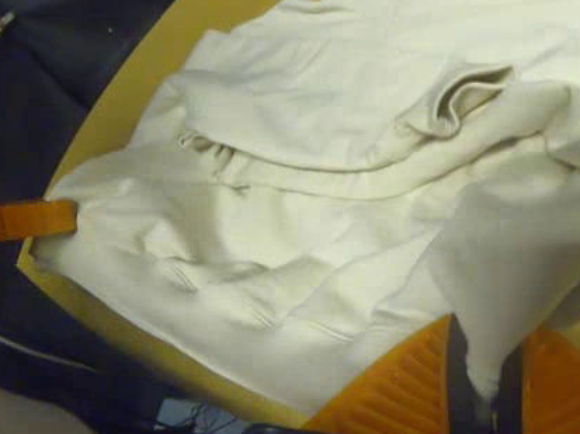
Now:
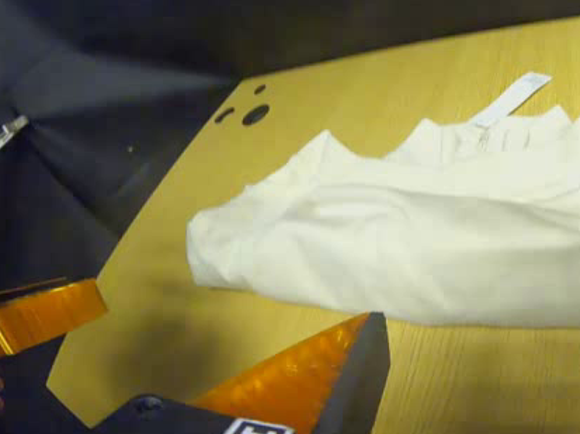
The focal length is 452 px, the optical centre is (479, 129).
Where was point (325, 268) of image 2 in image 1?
[270, 85]
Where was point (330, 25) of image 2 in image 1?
out of view
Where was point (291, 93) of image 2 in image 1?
out of view
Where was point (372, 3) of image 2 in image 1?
out of view
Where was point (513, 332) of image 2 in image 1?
hidden
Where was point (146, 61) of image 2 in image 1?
out of view
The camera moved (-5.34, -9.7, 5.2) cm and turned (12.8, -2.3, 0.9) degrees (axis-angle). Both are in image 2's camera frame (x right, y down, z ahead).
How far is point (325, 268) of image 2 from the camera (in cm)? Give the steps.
Match in image 1: (270, 85)
Lens distortion: too large to triangulate
Depth by eye ≈ 38.2 cm
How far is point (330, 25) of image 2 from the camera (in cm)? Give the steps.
Match in image 1: out of view, so can't triangulate
Depth by eye ≈ 63.5 cm
